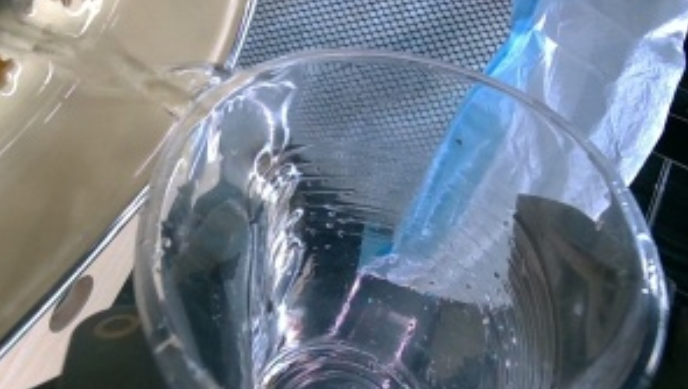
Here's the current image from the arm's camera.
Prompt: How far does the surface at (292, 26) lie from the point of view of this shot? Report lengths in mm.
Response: About 258 millimeters.

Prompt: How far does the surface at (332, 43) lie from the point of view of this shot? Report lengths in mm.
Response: About 256 millimeters.

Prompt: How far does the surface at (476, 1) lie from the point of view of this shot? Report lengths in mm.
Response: About 248 millimeters.

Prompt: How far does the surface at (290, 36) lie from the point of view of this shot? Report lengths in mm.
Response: About 260 millimeters.

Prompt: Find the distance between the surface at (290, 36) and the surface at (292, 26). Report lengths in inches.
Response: About 0.2 inches.

